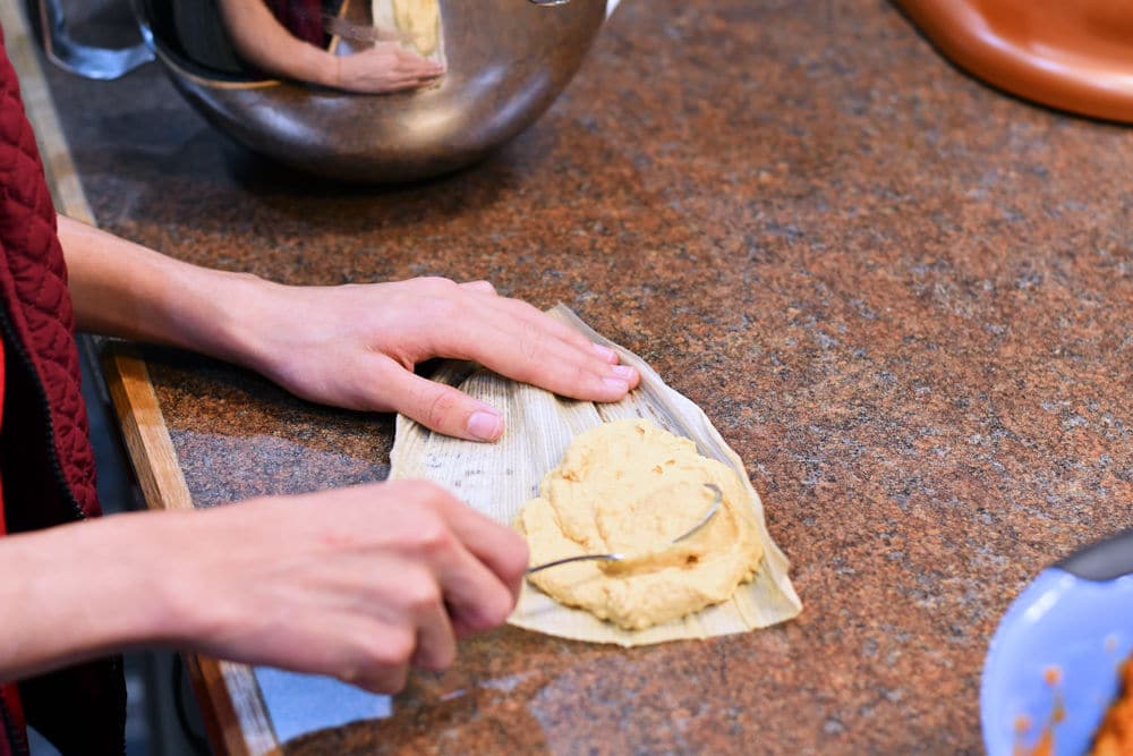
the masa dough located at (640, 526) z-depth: 65.5 centimetres
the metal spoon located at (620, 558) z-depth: 64.2 centimetres
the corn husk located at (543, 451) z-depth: 70.5 centimetres
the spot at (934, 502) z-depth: 69.1 centimetres
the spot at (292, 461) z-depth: 70.9 centimetres
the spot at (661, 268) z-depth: 82.8 centimetres
